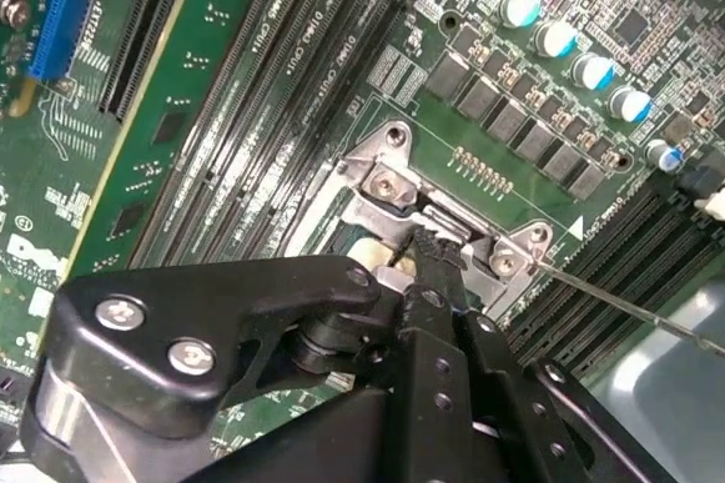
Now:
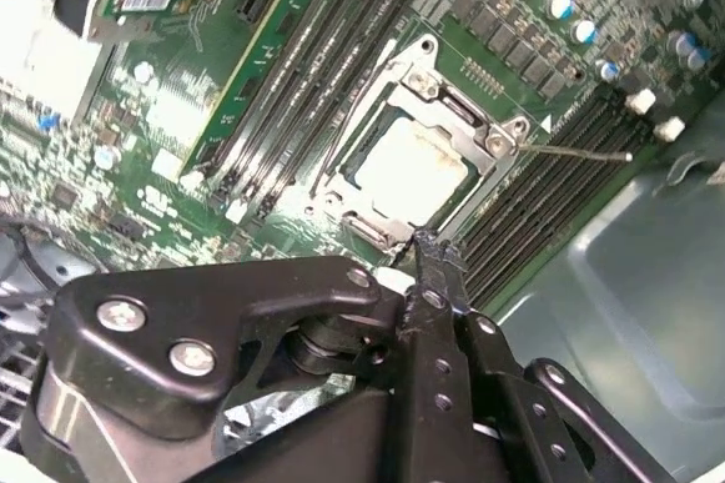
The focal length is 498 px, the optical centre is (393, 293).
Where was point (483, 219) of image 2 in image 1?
hidden
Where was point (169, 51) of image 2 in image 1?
[20, 164]
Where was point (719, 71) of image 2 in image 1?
out of view
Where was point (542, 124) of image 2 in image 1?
[570, 229]
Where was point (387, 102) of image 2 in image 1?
[341, 219]
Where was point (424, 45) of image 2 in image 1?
[392, 134]
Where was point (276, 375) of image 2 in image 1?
on the gripper
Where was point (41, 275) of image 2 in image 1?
out of view
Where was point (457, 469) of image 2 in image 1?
on the gripper
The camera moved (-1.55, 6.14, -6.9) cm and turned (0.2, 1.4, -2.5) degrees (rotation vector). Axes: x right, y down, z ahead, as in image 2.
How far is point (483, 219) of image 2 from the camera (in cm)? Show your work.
Match in image 1: hidden, so can't triangulate
Estimated depth ≈ 25.2 cm
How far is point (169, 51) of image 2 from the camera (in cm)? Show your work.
Match in image 1: (20, 164)
Lens distortion: small
With the camera's turn undone = (20, 164) rotated by (-0.2, -1.4, 2.5) degrees = (7, 147)
Parallax in x = 7 - 169 = -162 px
Pixels from centre = 7 - 393 = -386 px
Depth = (focal length * move right - pixels from centre * move ahead) / parallax = (498 * (-1.55) - (-386) * (-6.9)) / (-162) = (-771.9 - 2663.4) / (-162) = -3435.3 / (-162) = 21.2 cm
